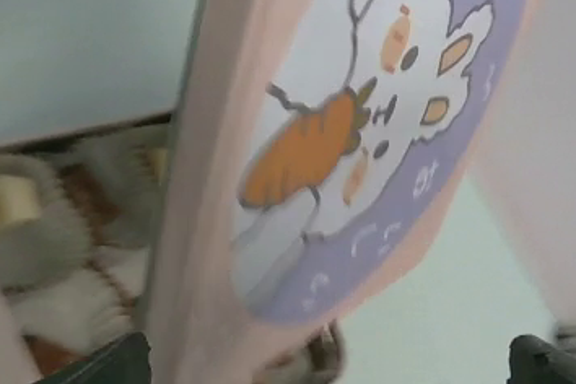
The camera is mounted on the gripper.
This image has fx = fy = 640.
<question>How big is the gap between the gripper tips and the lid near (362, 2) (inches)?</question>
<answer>3.3 in.</answer>
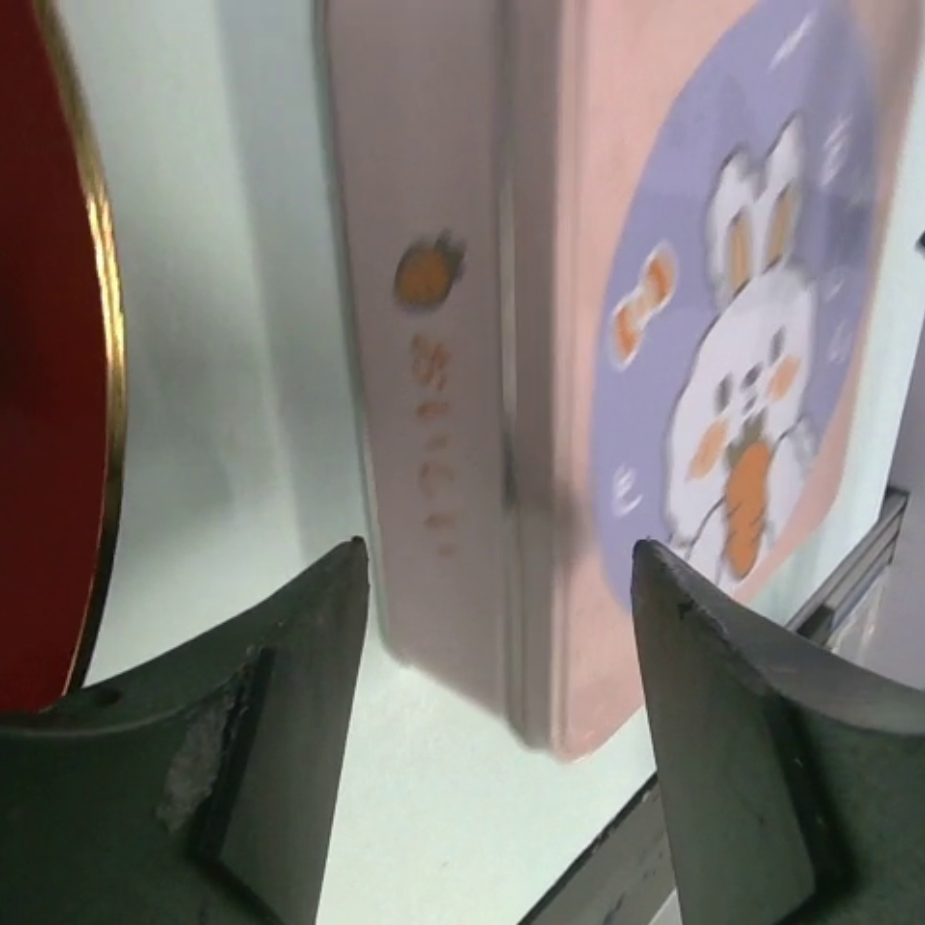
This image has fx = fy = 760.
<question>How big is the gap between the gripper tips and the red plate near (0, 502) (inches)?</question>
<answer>3.4 in.</answer>
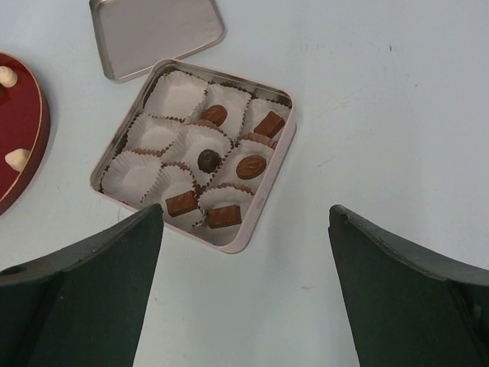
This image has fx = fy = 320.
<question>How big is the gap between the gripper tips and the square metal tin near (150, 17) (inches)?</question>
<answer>17.7 in.</answer>
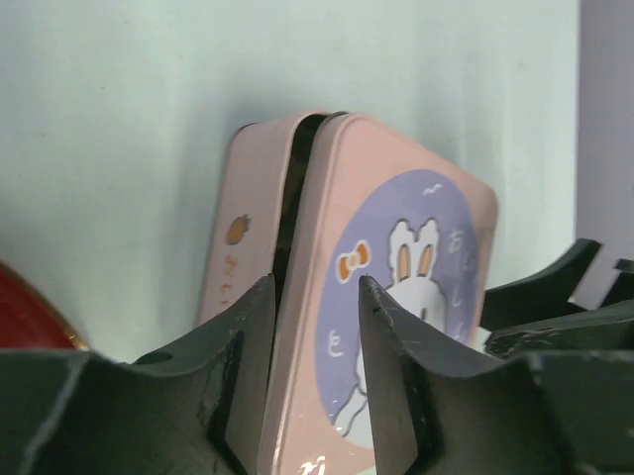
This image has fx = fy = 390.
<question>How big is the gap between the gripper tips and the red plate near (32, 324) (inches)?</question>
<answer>4.5 in.</answer>
